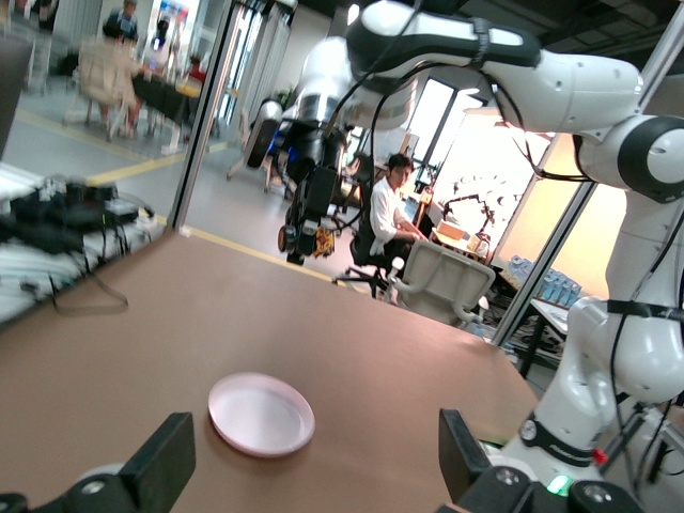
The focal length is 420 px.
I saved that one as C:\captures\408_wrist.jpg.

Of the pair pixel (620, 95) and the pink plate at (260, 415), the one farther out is the pink plate at (260, 415).
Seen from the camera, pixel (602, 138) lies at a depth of 58.4 cm.
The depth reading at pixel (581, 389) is 72.9 cm.
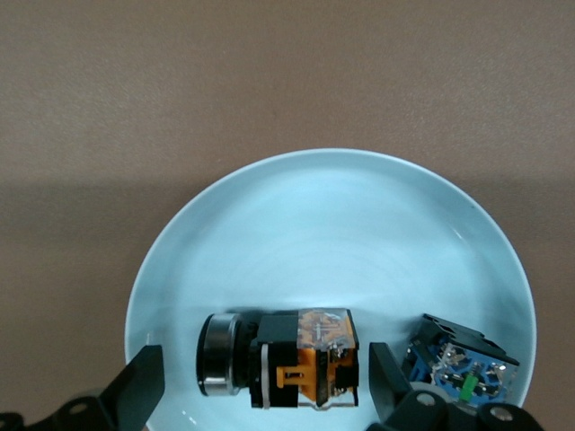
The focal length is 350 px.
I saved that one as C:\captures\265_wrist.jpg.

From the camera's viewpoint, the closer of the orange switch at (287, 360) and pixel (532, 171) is the orange switch at (287, 360).
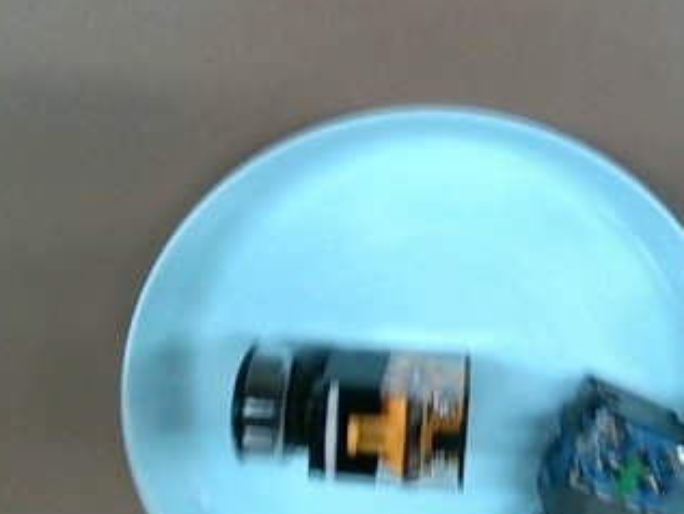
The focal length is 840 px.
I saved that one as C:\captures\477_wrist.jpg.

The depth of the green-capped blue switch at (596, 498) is 23.7 cm.
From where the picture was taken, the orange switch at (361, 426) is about 23.3 cm away.
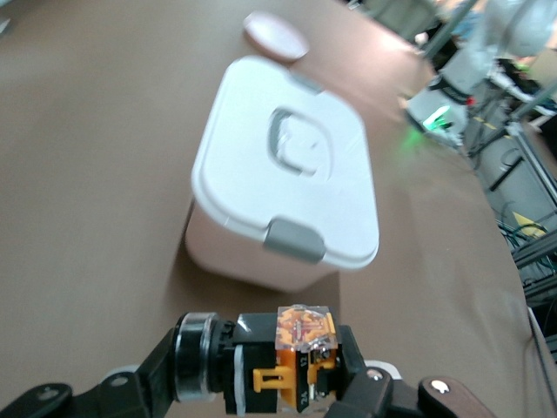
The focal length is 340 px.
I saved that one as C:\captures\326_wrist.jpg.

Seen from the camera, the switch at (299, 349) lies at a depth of 12.2 cm.
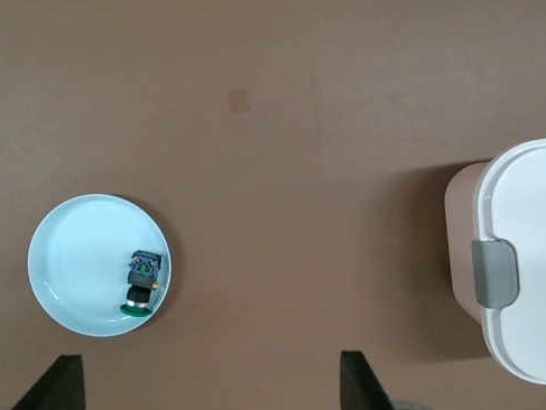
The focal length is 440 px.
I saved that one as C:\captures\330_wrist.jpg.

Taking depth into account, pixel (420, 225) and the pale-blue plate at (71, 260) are 45.6 cm apart.
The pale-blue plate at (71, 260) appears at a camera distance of 55.2 cm.
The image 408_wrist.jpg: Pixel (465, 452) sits 11.8 cm from the camera.
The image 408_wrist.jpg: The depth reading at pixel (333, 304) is 127.9 cm.
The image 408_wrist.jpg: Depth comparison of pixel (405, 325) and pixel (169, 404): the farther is pixel (405, 325).
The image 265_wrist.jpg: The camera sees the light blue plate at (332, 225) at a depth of 16.4 cm.
